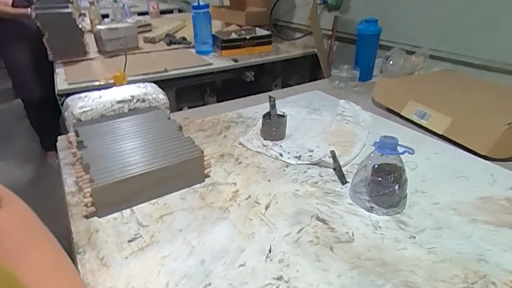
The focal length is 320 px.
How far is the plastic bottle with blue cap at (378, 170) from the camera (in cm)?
56.2
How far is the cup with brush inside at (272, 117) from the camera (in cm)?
81.0
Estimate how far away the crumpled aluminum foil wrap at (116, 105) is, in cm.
83.6
